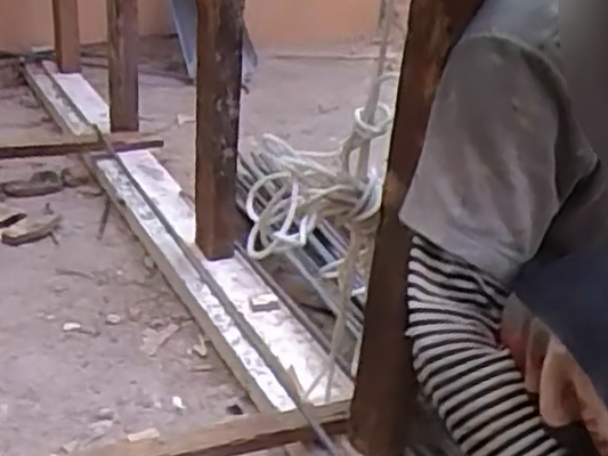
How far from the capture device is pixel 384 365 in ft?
3.10

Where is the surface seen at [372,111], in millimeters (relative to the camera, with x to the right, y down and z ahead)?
(73, -125, 876)

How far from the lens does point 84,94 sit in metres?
1.80

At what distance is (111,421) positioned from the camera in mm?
1052

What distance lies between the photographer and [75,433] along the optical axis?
1039 millimetres

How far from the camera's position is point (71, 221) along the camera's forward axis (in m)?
1.46

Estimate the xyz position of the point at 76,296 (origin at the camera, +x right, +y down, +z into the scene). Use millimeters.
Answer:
(-362, 110, 1291)

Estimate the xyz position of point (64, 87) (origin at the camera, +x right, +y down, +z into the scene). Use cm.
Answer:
(-54.6, -32.1, 184.6)

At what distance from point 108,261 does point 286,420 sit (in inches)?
20.89

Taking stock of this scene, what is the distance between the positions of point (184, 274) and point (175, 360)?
16.0 centimetres

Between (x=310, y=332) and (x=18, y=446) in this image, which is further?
(x=310, y=332)

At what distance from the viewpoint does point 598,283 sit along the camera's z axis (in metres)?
0.55

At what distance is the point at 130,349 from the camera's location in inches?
46.69

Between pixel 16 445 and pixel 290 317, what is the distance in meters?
0.42

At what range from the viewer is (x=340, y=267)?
40.01 inches

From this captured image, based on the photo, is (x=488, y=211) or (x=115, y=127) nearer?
(x=488, y=211)

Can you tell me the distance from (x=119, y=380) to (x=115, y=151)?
1.918 feet

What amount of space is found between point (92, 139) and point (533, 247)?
1106mm

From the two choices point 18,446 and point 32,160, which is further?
point 32,160

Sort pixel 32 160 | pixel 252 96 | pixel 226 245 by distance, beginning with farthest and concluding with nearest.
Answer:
pixel 252 96
pixel 32 160
pixel 226 245

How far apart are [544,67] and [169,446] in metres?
0.57

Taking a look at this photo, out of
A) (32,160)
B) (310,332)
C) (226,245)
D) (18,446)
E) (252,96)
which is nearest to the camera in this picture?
(18,446)

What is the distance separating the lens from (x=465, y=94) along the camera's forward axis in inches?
28.23
